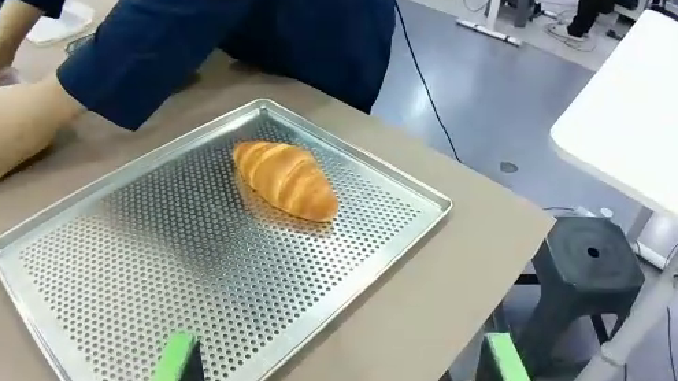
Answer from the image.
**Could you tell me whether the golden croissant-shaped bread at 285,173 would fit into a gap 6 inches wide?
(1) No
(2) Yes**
(2)

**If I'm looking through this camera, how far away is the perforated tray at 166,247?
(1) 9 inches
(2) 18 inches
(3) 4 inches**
(2)

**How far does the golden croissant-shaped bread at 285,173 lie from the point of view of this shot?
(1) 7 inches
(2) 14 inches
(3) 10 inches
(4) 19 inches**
(4)

